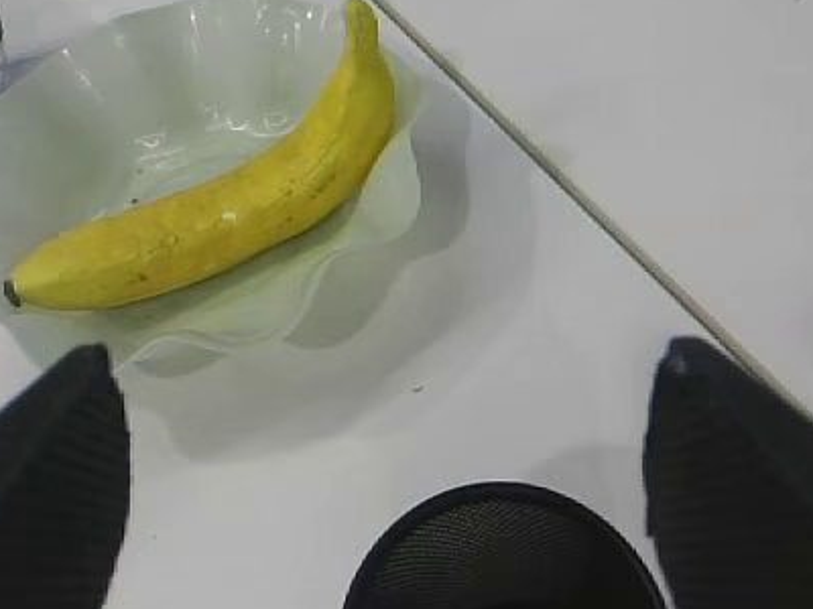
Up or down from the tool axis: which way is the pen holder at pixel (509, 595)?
Move the gripper down.

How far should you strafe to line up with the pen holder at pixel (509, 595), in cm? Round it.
4 cm right, approximately.

